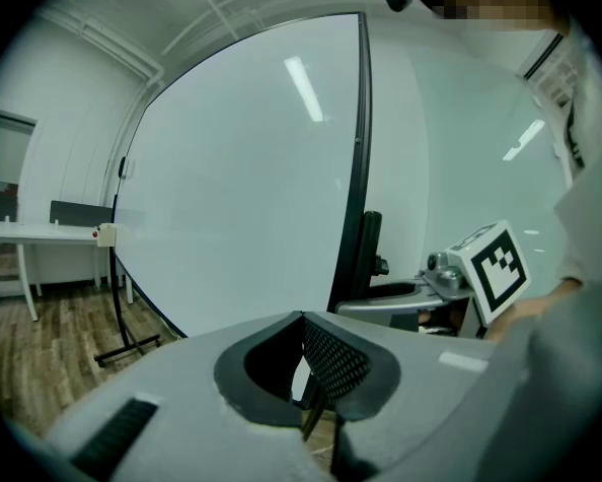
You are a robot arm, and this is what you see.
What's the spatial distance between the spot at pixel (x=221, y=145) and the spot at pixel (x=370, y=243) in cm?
36.8
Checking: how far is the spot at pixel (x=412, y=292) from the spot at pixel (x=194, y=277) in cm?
41.4
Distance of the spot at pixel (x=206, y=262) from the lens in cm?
30.8
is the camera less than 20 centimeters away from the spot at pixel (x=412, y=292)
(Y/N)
Y
